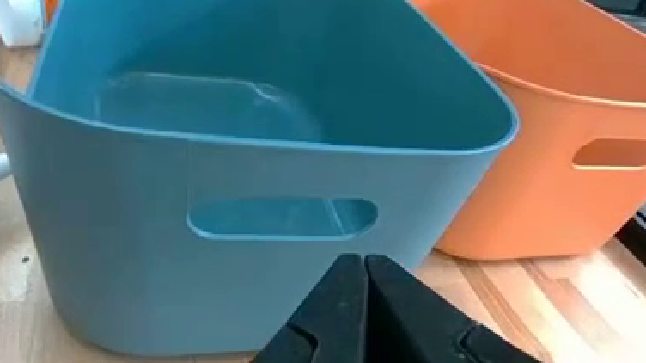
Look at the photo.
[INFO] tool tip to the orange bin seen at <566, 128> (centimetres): 18.7
